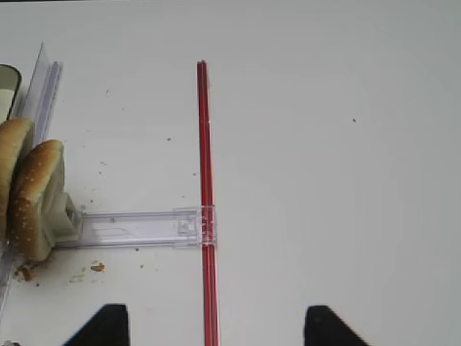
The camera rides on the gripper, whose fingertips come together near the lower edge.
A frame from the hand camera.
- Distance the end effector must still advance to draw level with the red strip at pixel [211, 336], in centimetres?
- around 18.1 centimetres
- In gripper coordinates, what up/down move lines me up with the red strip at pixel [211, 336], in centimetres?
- down by 13.3 centimetres
